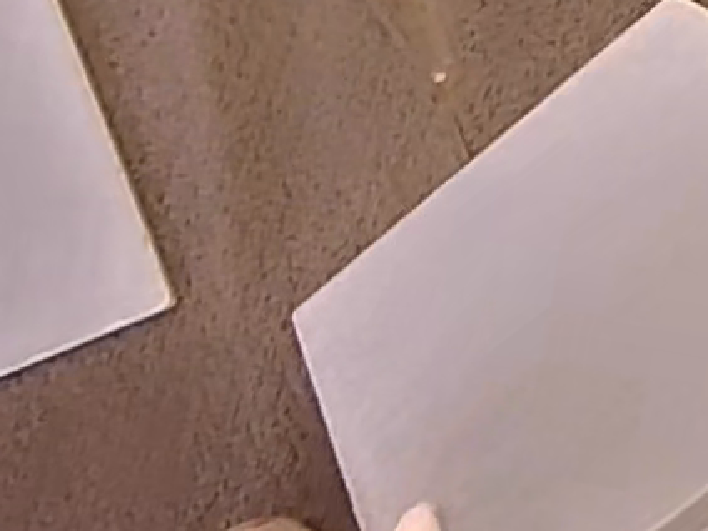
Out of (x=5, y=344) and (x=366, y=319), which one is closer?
(x=366, y=319)

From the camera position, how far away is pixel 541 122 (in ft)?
2.049

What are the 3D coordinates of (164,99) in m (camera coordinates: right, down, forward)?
(-0.117, -0.104, 0.693)

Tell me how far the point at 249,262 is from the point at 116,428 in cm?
14.4

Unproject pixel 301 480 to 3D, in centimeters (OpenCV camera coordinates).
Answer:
(-3.3, 13.8, 68.2)

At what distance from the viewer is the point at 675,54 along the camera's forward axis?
0.575m

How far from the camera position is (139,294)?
2.297ft

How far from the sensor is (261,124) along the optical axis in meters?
0.681

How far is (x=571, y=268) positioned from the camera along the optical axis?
0.542 m

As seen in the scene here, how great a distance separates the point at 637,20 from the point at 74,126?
0.356 meters

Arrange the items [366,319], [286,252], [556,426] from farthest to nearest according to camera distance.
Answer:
1. [286,252]
2. [366,319]
3. [556,426]

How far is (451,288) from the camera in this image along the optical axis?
0.585m

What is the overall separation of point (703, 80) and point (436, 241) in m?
0.175

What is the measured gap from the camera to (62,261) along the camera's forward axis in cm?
71.9

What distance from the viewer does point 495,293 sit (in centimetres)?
56.4

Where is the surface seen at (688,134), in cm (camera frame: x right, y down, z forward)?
(17.1, -6.7, 53.1)

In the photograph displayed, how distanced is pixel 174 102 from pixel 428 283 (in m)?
0.209

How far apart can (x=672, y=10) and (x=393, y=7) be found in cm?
17.0

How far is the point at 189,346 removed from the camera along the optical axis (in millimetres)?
698

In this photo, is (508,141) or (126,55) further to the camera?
(126,55)

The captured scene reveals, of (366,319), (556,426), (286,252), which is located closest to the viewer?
(556,426)

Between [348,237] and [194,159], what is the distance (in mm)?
108

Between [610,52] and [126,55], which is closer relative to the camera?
[610,52]
